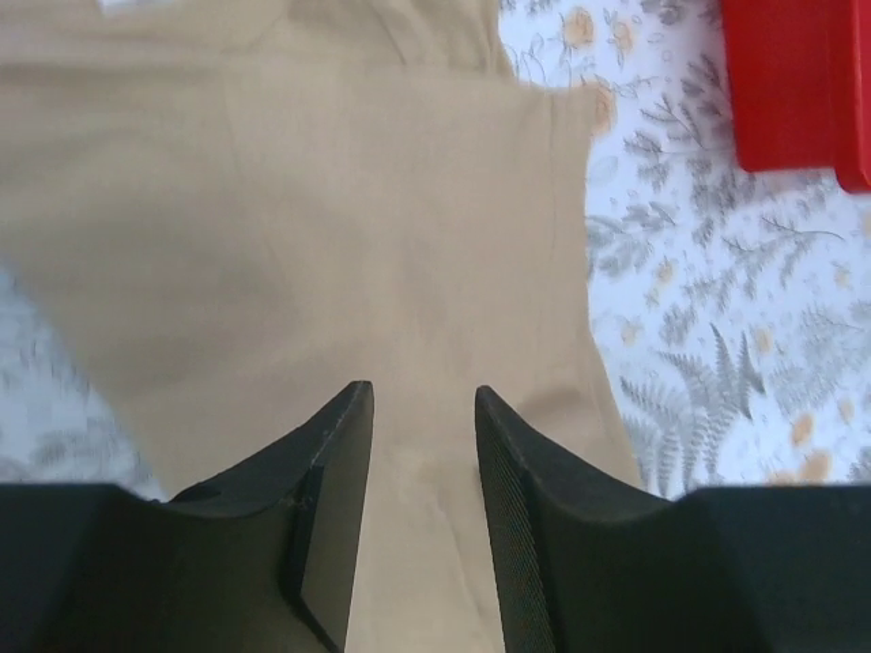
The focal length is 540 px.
If the picture stays fixed, which way must the frame move to put the red bin located at <796, 53> in the centre, left or right?
A: left
B: right
B

Should a person facing the camera turn right to look at the tan cloth located at <270, 203>?
A: no
B: yes
B

The tan cloth located at <270, 203> would end up on which side, left or right, if the picture were turned through 180°?
A: right
B: left
A

